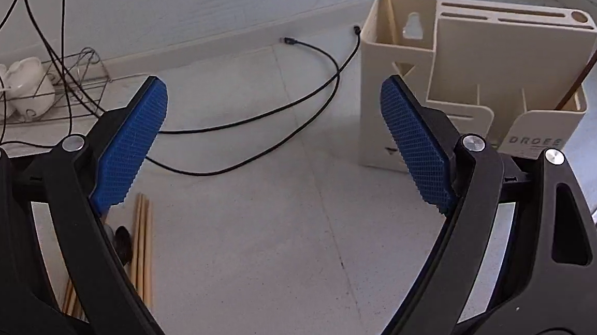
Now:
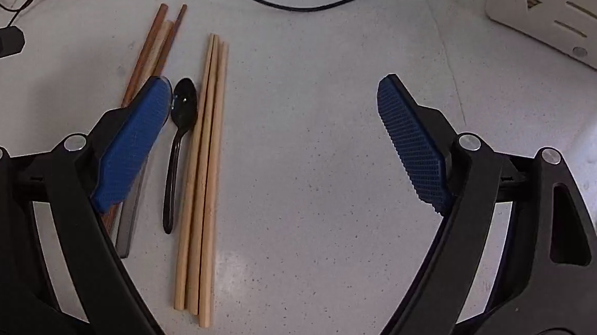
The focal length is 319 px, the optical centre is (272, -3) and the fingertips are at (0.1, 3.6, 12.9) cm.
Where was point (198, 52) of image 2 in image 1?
[130, 207]
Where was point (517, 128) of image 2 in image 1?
[388, 249]
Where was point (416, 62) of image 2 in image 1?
[295, 209]
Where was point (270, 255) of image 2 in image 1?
out of view
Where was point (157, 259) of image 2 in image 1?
out of view
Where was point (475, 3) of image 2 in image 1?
[351, 152]
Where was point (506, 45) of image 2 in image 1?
[379, 183]
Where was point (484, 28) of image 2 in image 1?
[358, 173]
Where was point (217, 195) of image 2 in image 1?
[152, 306]
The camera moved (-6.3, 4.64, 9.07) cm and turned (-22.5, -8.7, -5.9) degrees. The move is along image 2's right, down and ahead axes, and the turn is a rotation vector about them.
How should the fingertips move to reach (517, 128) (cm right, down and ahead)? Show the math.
Same point in image 1: (388, 249)
Lens distortion: too large to triangulate
Depth by eye ~ 17.3 cm
Right of the camera ~ 18.6 cm
Down from the camera ~ 10.0 cm
From the fingertips = (right, down, depth) - fingertips = (18.6, 10.0, 17.3) - (0.1, 3.6, 12.9) = (18.5, 6.4, 4.4) cm
Between the fingers? no
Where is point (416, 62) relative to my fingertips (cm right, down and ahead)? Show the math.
Same point in image 1: (295, 209)
Lens distortion: too large to triangulate
Depth by eye ~ 23.3 cm
Right of the camera ~ 11.5 cm
Down from the camera ~ 5.2 cm
From the fingertips = (right, down, depth) - fingertips = (11.5, 5.2, 23.3) - (0.1, 3.6, 12.9) = (11.4, 1.6, 10.4) cm
Between the fingers? no
